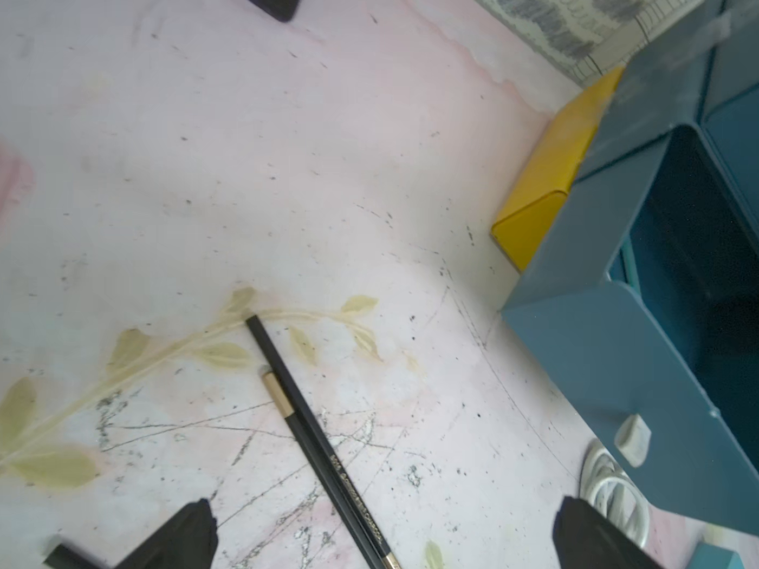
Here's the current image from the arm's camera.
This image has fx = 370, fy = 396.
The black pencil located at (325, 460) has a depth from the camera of 0.209 metres.
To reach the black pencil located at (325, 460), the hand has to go left.
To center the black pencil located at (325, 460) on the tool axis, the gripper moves 0.034 metres left and 0.076 metres down.
